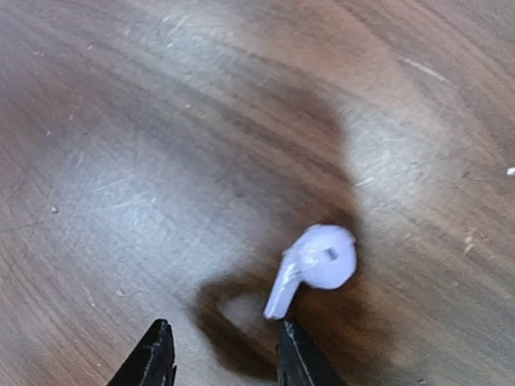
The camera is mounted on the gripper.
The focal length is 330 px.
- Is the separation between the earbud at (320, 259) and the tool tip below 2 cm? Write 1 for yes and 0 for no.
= 0
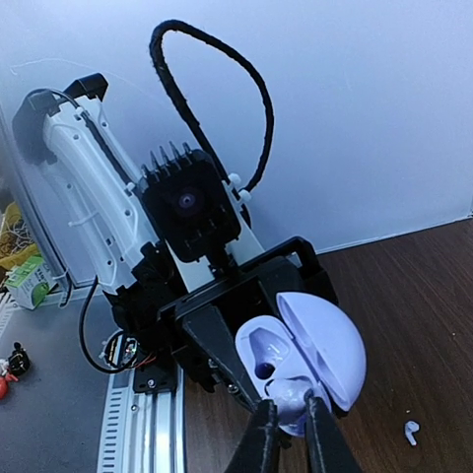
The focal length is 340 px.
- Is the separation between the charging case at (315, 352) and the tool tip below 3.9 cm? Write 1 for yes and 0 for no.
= 1
